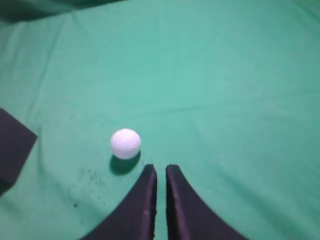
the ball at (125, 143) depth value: 300 mm
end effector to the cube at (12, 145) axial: 194 mm
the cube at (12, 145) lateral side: left
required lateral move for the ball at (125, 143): left
